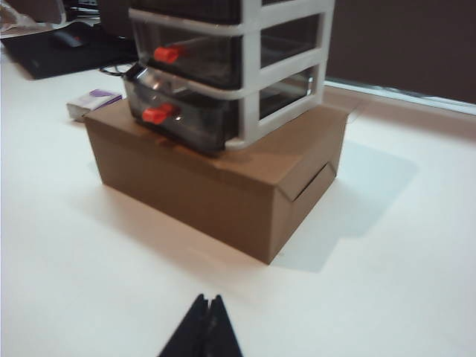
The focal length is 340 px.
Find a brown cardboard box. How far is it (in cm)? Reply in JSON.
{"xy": [247, 197], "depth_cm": 28.0}
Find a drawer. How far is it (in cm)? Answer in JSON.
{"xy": [198, 120], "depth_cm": 27.4}
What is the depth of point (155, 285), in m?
0.29
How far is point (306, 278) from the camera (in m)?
0.29
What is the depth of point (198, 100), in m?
0.28
